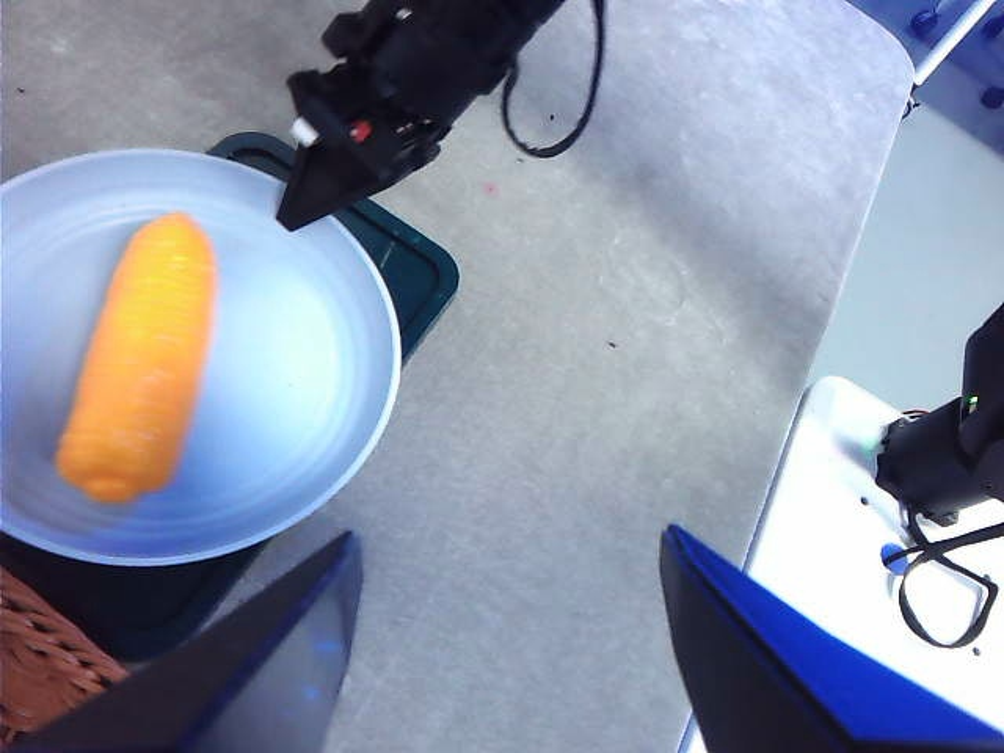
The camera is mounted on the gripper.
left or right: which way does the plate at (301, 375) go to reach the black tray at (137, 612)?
Left

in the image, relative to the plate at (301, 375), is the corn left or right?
Left

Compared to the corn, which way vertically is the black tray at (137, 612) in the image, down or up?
Down

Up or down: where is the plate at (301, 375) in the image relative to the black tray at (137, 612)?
Up

